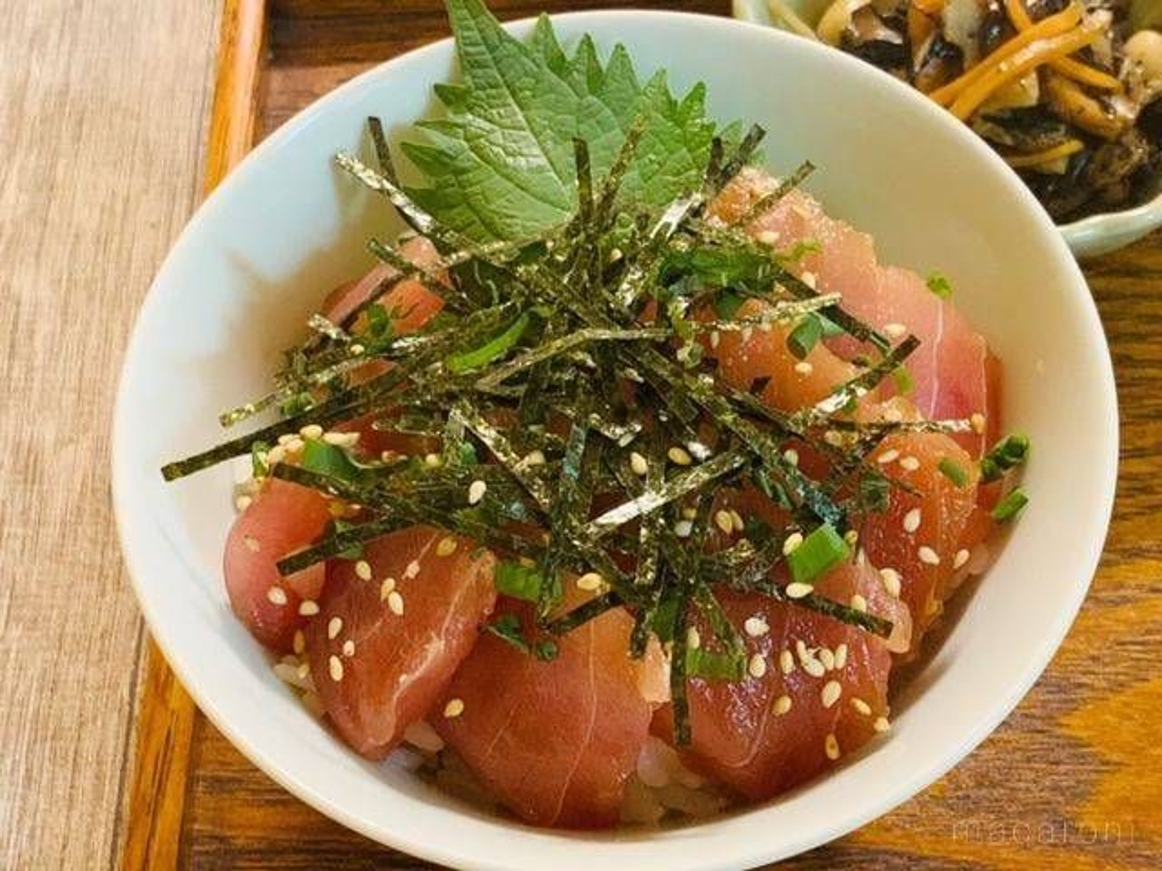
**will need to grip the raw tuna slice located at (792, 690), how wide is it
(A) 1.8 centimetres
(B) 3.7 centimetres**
B

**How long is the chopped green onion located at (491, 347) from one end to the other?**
1.4 centimetres

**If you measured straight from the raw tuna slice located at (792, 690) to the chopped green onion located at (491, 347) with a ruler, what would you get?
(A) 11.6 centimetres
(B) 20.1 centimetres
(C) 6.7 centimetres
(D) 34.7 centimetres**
C

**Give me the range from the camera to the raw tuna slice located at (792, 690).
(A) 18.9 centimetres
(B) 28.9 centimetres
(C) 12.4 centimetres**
B

